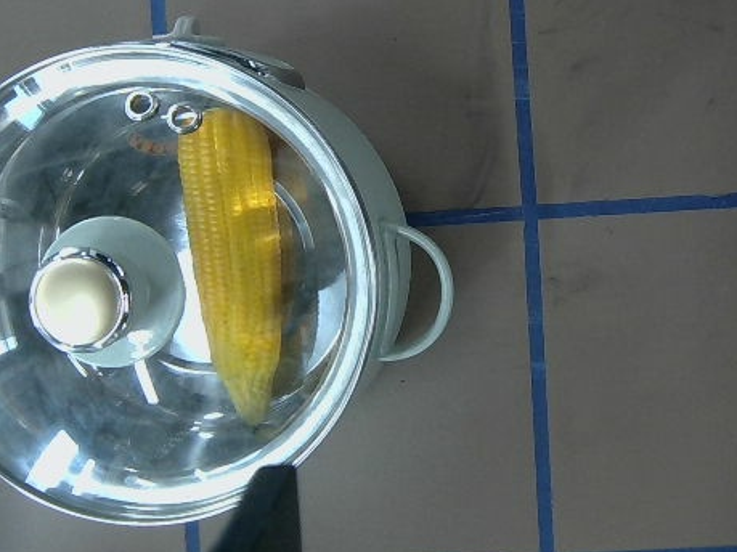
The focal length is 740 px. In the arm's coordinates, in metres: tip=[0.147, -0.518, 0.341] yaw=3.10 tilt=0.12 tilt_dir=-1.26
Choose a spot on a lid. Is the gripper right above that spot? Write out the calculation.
Lid: at (108, 458)
Going straight down, the gripper lands at: (506, 297)
Gap right in the image ≈ -0.215 m
Gap up in the image ≈ -0.070 m
Image right, in the arm's axes = (cos(yaw), sin(yaw)) = (cos(3.10), sin(3.10)) = (-0.999, 0.042)
Image up, in the arm's axes = (-sin(yaw), cos(yaw)) = (-0.042, -0.999)
Move = gap right * image right + gap up * image up = -0.215 * (-0.999, 0.042) + (-0.070) * (-0.042, -0.999) = (0.218, 0.061) m
Goal = tip + move = (0.147, -0.518) + (0.218, 0.061) = (0.365, -0.457) m
Length of the move = sqrt(0.218^2 + 0.061^2) = 0.226 m
Lined up (within 0.02 m)? 0.226 >= 0.02, so no
